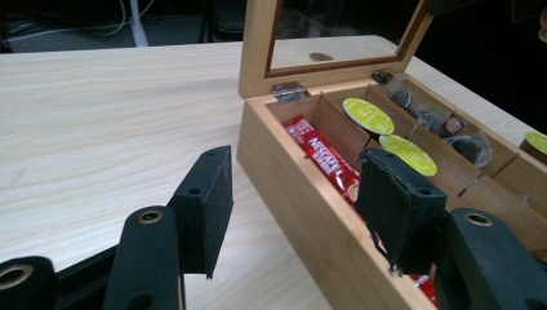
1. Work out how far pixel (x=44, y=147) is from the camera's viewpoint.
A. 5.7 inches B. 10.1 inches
B
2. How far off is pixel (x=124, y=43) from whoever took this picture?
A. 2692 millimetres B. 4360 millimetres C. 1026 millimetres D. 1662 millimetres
D
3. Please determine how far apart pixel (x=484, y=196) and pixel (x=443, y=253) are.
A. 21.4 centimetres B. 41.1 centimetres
A
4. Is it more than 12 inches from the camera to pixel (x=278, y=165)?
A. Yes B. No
B
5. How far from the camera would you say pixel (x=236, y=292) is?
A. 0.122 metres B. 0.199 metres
B
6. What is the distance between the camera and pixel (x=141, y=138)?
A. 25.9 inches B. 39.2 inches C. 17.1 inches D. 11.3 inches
D
